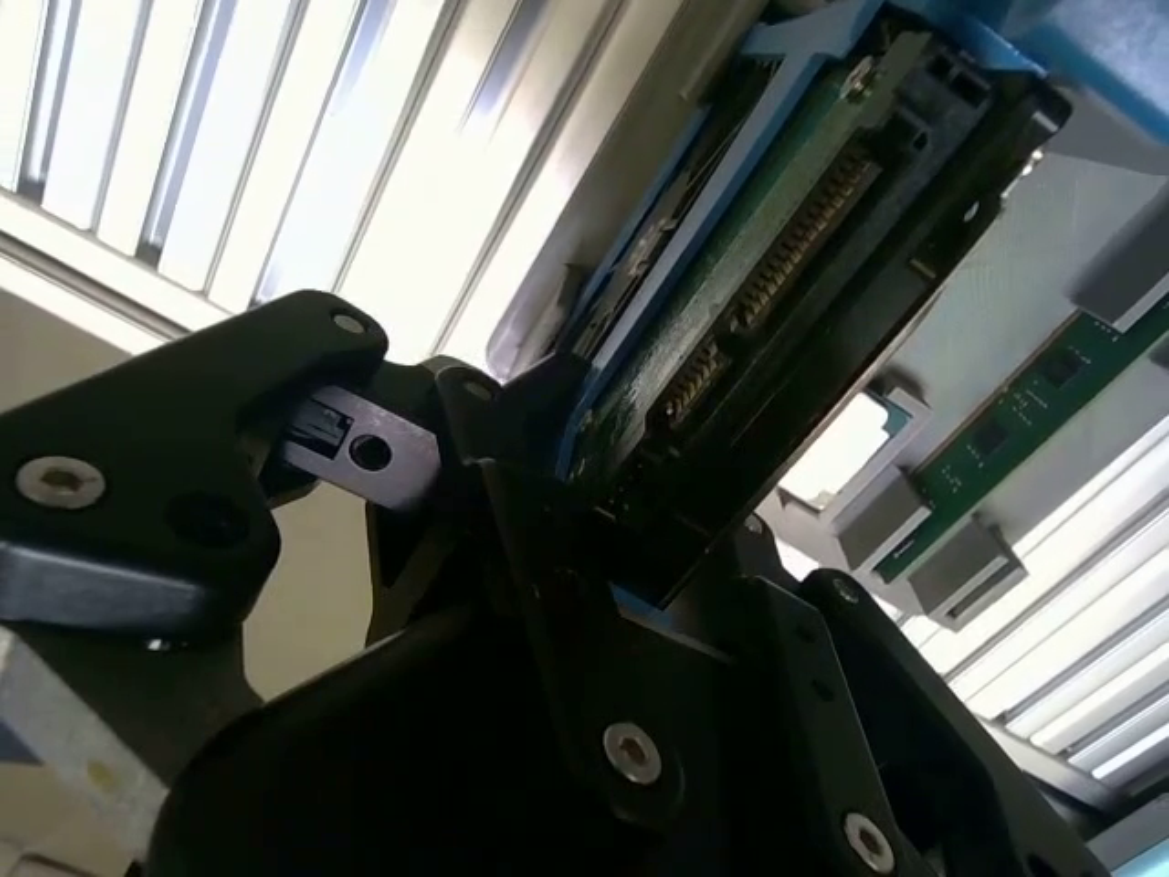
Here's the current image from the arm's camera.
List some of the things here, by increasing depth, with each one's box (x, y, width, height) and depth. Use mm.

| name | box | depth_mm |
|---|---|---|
| green circuit board | [574, 37, 350, 449] | 99 |
| green circuit board | [877, 296, 292, 285] | 212 |

